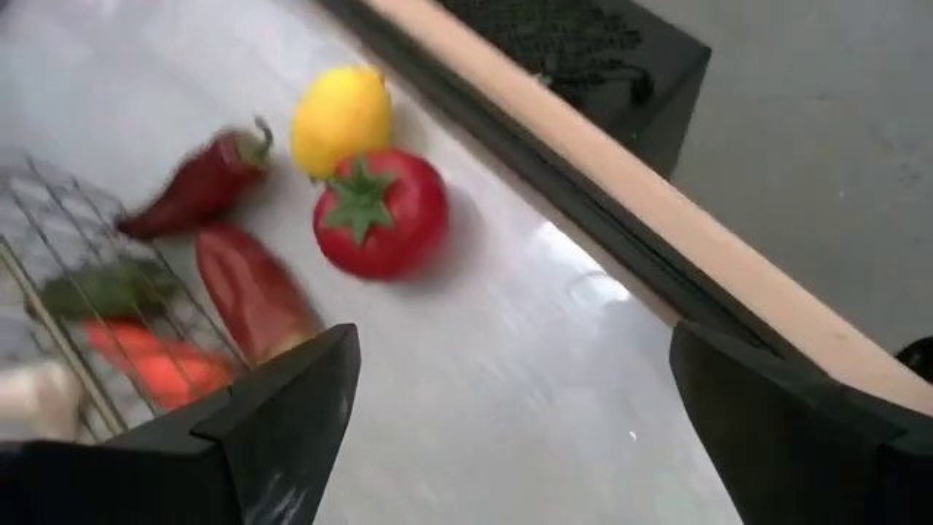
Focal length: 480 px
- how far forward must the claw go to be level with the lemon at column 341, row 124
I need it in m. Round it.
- 0.16m
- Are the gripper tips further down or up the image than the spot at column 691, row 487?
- up
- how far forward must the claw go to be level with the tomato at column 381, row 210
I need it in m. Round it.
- 0.11m
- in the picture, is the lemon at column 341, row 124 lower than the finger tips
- no
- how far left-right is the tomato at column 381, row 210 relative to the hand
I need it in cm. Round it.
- left by 5cm
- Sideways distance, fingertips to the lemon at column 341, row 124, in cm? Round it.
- left by 8cm
